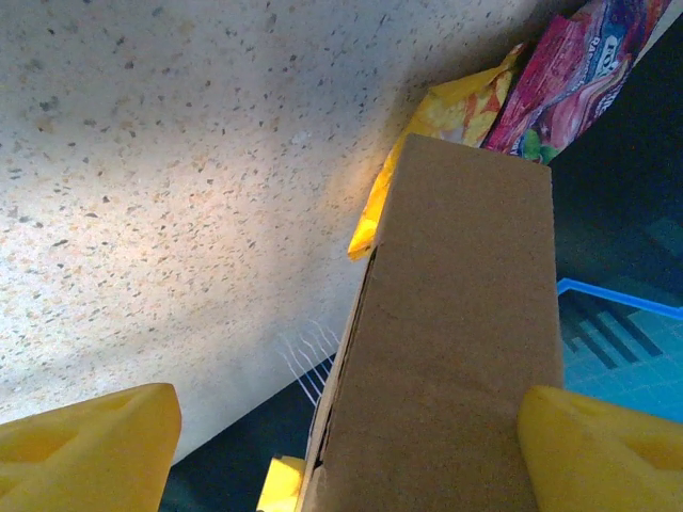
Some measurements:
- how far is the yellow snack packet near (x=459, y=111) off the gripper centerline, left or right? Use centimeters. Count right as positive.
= +5.2
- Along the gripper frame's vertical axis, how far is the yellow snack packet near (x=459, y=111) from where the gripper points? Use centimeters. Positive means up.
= +4.5
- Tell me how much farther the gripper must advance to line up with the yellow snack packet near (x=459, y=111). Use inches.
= 5.5
